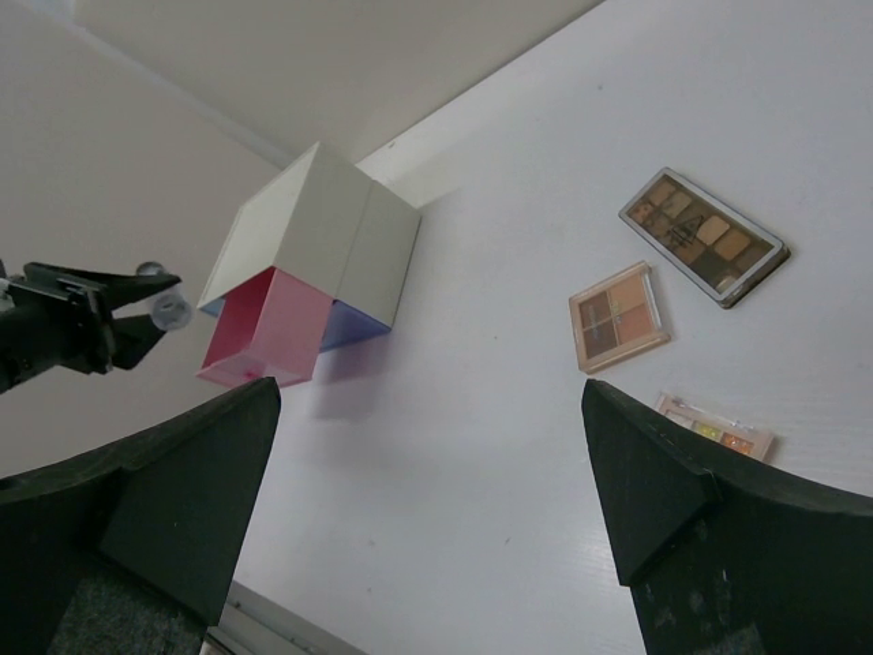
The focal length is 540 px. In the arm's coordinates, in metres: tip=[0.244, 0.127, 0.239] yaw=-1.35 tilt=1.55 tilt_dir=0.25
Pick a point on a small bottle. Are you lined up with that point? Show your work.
Small bottle: pixel (171, 313)
Where the gripper would land if lowered vertically: (760, 552)
Error right in the image ≈ -0.372 m
Error up in the image ≈ 0.243 m
Image right, in the arm's axes = (cos(yaw), sin(yaw)) = (cos(-1.35), sin(-1.35)) = (0.219, -0.976)
Image up, in the arm's axes = (-sin(yaw), cos(yaw)) = (0.976, 0.219)
Move = error right * image right + error up * image up = -0.372 * (0.219, -0.976) + 0.243 * (0.976, 0.219) = (0.156, 0.416) m
New position = tip + move = (0.244, 0.127) + (0.156, 0.416) = (0.400, 0.543) m
Length of the move = sqrt(0.156^2 + 0.416^2) = 0.444 m
Lined up (within 0.02 m)? 0.444 >= 0.02, so no
